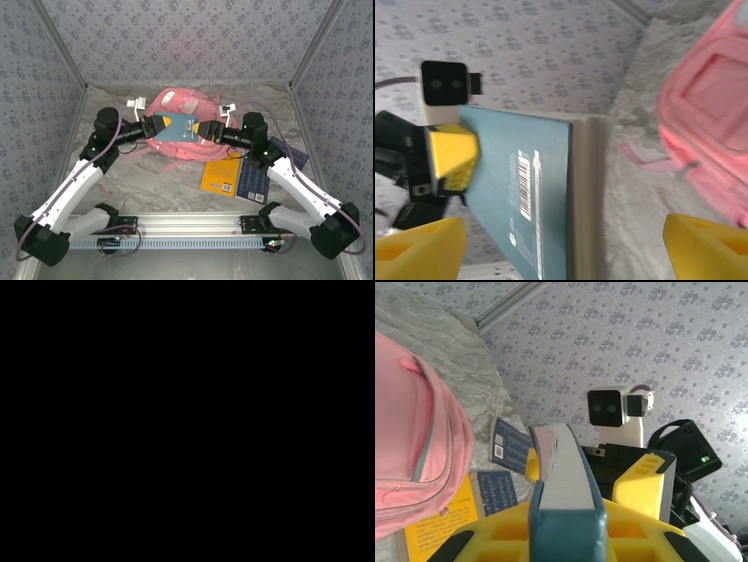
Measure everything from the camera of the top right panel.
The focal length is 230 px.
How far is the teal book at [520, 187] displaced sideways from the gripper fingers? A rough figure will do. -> 21 mm to the left
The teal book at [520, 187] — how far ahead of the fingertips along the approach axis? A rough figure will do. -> 22 mm
